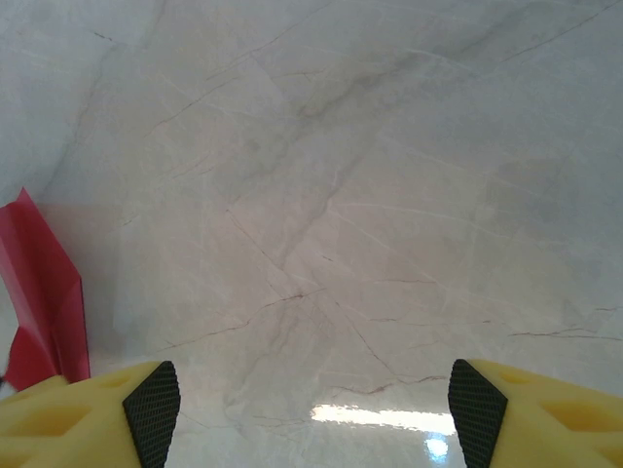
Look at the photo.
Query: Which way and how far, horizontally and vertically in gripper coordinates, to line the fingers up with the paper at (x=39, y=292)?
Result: 19.5 cm to the left and 8.6 cm down.
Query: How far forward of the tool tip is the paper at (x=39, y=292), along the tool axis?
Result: Around 15.8 cm.
